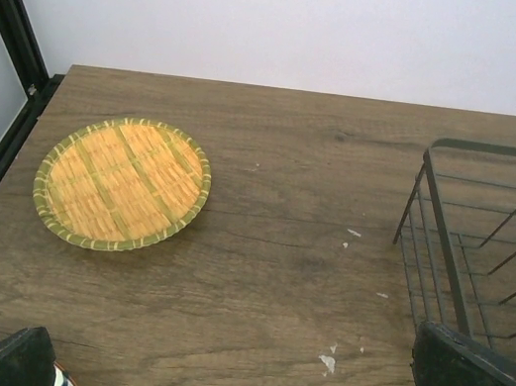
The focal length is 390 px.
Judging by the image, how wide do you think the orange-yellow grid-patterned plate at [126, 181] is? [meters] approximately 0.176 meters
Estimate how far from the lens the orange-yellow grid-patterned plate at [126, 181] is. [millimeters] approximately 418 millimeters
